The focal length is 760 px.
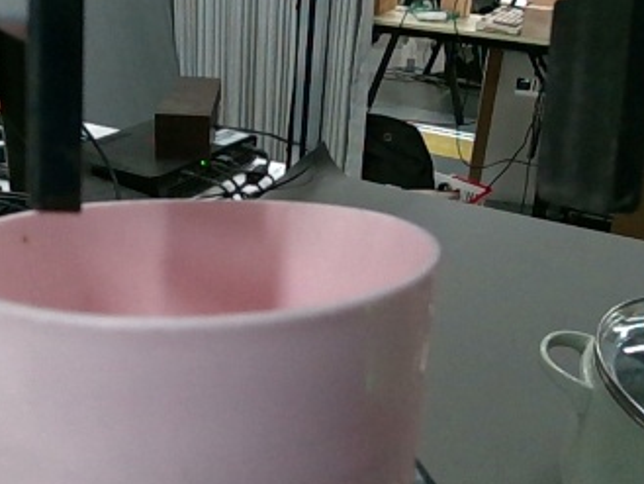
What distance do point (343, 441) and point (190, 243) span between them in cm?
6.6

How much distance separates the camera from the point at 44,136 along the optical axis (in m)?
0.13

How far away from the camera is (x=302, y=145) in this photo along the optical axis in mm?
1203

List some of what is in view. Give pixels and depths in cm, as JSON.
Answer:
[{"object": "pink cup", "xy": [190, 428], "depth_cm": 7.8}]

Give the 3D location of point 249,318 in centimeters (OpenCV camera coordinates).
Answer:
(-0.7, 0.8, 7.7)

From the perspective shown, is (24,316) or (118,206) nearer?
(24,316)

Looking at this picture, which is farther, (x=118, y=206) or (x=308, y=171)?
(x=308, y=171)

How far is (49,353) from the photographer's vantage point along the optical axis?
76 millimetres

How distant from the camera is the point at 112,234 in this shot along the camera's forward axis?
0.449 ft

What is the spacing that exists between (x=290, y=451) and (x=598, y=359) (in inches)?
19.77

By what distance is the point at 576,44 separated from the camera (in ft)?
0.57

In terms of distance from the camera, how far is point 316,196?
1.12 m

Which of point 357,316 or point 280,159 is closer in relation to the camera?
point 357,316

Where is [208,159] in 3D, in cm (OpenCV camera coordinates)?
(-17.0, -12.3, 111.8)

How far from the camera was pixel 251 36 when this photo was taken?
95.74 inches

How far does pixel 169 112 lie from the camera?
42.75 inches

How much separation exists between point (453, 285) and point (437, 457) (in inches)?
12.00
